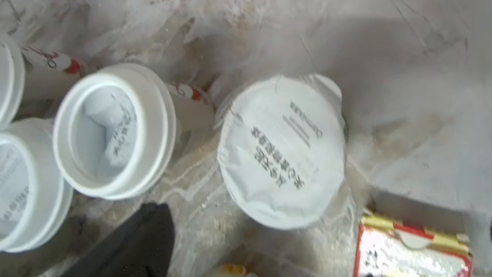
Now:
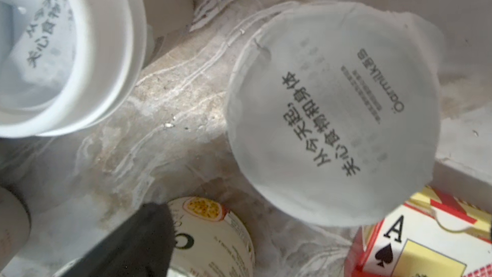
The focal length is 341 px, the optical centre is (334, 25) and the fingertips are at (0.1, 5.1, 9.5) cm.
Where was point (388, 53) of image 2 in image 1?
[305, 99]
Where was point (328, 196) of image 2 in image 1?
[288, 206]
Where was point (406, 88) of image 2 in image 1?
[321, 120]
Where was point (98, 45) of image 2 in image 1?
[148, 131]
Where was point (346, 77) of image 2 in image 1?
[286, 122]
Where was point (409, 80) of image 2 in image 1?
[321, 114]
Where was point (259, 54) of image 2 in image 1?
[235, 118]
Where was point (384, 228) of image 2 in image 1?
[362, 258]
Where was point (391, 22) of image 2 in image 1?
[302, 80]
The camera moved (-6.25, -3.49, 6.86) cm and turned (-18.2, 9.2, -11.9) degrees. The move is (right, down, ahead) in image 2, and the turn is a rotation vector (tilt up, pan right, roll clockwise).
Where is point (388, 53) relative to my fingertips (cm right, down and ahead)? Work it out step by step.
Same point in image 1: (305, 99)
Lens distortion: small
With the camera's turn undone = (305, 99) rotated by (18.2, -9.2, 11.9) degrees = (246, -23)
Disparity in x = 246 - 388 = -142 px
Pixels from centre = 246 - 334 = -88 px
Depth = (focal length * move right - pixels from centre * move ahead) / disparity = (341 * (-6.25) - (-88) * 6.86) / (-142) = (-2131.25 - (-603.68)) / (-142) = -1527.57 / (-142) = 10.8 cm
Right of the camera = (x - centre x) * depth / focal length = (388 - 334) * 10.8 / 341 = 1.7 cm
Down from the camera = (y - centre y) * depth / focal length = (53 - 25) * 10.8 / 341 = 0.9 cm
From the fingertips = (right, down, depth) - fingertips = (1.7, 0.9, 10.8) - (0.1, 5.1, 9.5) = (1.6, -4.2, 1.3) cm
Between the fingers? no
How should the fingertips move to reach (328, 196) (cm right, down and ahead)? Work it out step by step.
Same point in image 1: (288, 206)
Lens distortion: small
With the camera's turn undone = (288, 206) rotated by (18.2, -9.2, 11.9) degrees = (214, 71)
Disparity in y = 71 - 196 = -125 px
Pixels from centre = 71 - 25 = 46 px
Depth = (focal length * move down - pixels from centre * move ahead) / disparity = (341 * (-3.49) - 46 * 6.86) / (-125) = (-1190.09 - 315.56) / (-125) = -1505.65 / (-125) = 12.0 cm
Right of the camera ~ -0.2 cm
Down from the camera ~ 5.6 cm
From the fingertips = (right, down, depth) - fingertips = (-0.2, 5.6, 12.0) - (0.1, 5.1, 9.5) = (-0.3, 0.5, 2.5) cm
Between the fingers? no
